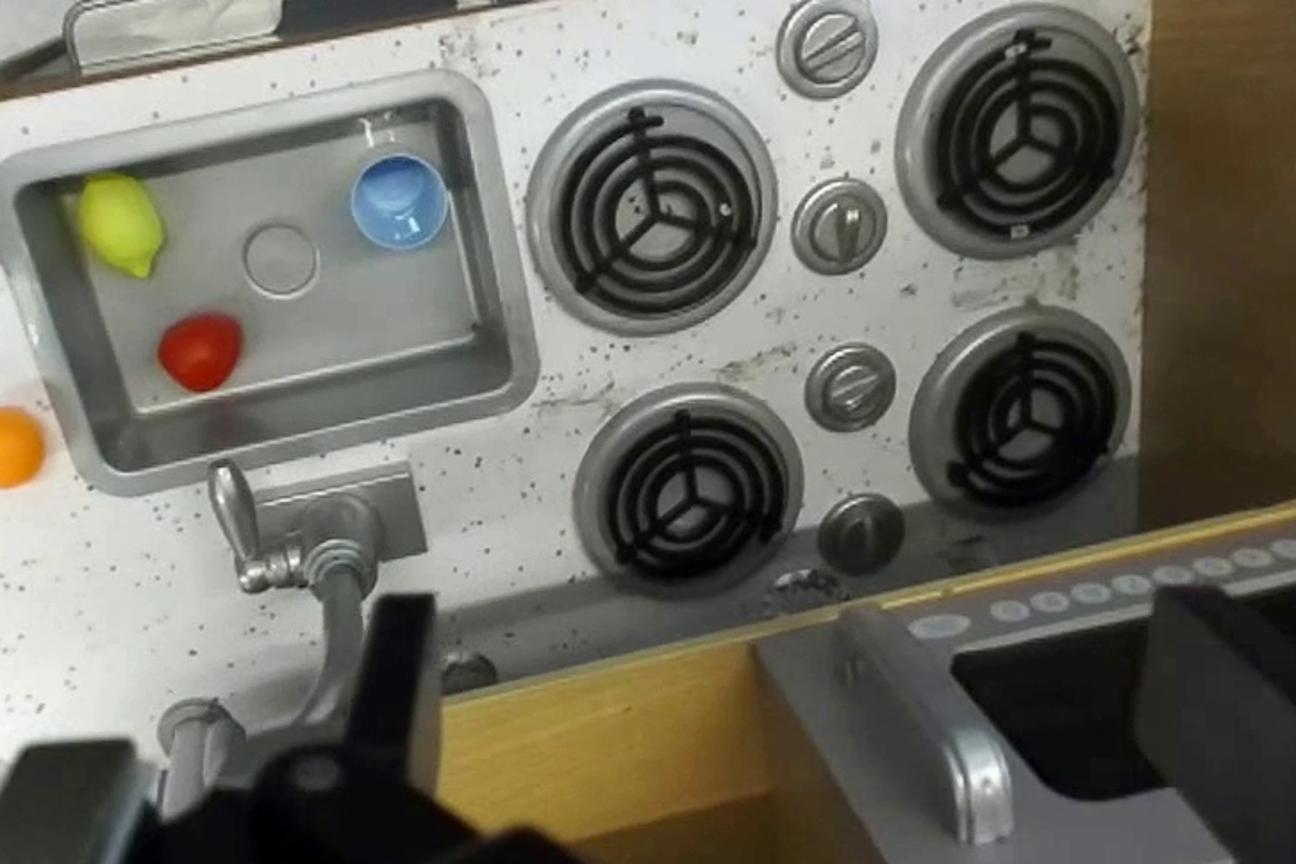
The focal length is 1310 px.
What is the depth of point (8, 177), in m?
0.630
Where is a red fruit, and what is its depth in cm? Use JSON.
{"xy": [200, 354], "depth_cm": 71.1}
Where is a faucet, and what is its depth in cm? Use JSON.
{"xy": [336, 531], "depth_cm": 67.4}
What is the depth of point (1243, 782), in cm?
13.1
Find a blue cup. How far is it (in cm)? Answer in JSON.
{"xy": [398, 199], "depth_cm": 67.1}
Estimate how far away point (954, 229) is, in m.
0.704
